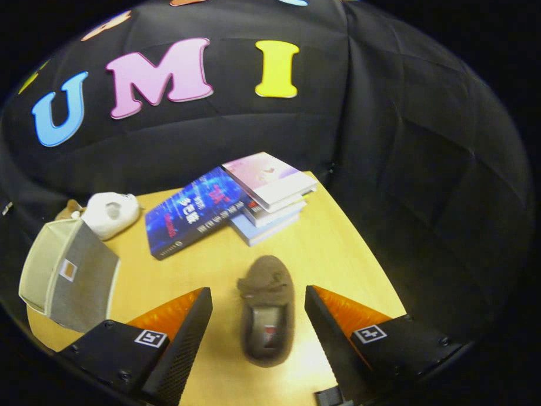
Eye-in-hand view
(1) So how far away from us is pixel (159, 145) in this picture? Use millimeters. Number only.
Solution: 572
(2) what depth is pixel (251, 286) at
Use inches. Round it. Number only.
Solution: 10
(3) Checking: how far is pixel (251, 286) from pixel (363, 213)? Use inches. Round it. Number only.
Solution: 29
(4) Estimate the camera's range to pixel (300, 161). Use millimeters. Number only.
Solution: 834
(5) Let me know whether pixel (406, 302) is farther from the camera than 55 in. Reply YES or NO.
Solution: NO
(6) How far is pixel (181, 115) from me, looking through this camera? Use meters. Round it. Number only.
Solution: 0.54
